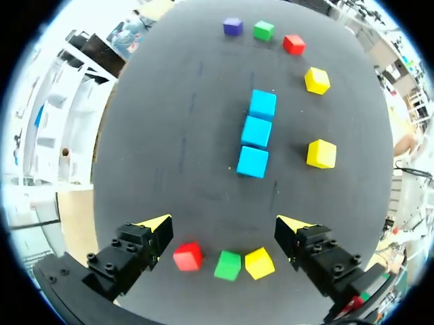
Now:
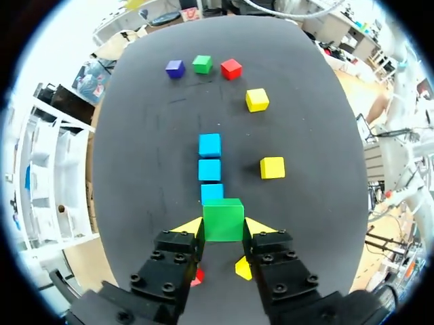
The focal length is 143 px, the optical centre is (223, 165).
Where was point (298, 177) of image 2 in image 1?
[342, 175]
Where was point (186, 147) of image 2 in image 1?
[230, 102]
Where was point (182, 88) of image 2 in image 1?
[238, 45]
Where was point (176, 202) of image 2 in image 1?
[199, 162]
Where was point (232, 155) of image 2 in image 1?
[281, 126]
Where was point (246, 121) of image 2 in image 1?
[302, 98]
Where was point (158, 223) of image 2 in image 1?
[167, 183]
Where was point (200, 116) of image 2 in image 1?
[254, 75]
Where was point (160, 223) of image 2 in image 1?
[171, 185]
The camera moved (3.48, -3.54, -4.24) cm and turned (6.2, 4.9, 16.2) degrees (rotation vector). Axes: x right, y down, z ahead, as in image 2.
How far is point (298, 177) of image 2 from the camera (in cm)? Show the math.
In image 1: (342, 175)
Lens distortion: too large to triangulate
Depth by eye ≈ 22.3 cm
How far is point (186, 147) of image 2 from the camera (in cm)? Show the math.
In image 1: (230, 102)
Lens distortion: too large to triangulate
Depth by eye ≈ 24.0 cm
